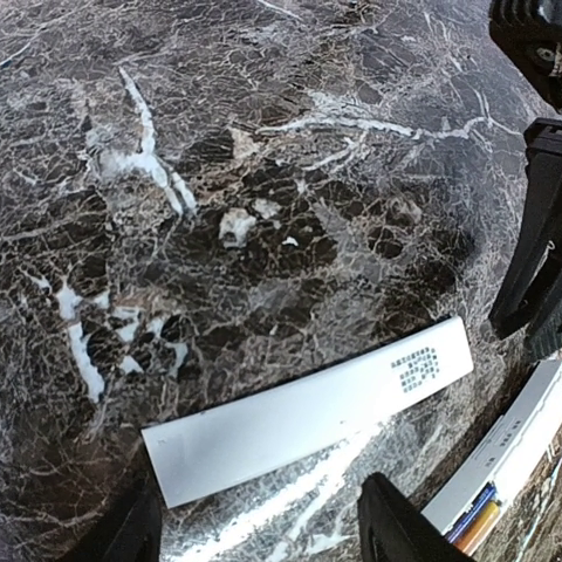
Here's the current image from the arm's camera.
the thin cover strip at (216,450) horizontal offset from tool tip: 1.5 cm left
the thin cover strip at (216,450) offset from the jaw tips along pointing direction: 3.1 cm
